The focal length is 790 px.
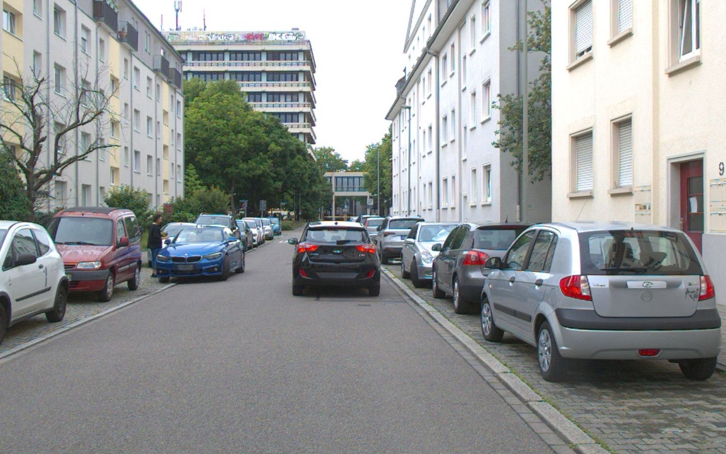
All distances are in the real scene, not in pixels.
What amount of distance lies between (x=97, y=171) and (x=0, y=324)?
36.8 meters

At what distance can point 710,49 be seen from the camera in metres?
12.8

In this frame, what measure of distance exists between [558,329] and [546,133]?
745 inches

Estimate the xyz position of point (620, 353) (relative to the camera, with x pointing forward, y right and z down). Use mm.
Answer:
(7118, 2317, 1085)

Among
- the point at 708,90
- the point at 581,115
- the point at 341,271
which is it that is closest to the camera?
the point at 708,90

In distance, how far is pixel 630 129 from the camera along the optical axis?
54.3 ft

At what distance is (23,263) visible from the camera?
10.5 m

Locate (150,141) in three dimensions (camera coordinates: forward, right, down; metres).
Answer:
(58.83, -15.95, -6.12)

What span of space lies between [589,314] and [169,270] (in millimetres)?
14430

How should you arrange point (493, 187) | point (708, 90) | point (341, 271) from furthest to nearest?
point (493, 187) → point (341, 271) → point (708, 90)

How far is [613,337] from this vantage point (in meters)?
7.11

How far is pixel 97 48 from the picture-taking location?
4514 centimetres

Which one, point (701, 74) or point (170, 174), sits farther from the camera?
point (170, 174)

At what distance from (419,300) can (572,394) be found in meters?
8.13

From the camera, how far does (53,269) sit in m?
11.8

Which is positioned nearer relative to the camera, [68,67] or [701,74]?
[701,74]

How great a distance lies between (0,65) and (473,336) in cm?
2780

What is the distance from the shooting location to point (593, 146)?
60.3 feet

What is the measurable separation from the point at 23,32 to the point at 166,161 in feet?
101

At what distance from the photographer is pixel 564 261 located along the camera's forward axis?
24.8 ft

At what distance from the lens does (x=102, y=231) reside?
16788 millimetres

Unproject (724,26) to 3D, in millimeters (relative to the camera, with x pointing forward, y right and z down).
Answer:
(12343, 5663, -2994)

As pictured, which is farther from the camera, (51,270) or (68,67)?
(68,67)
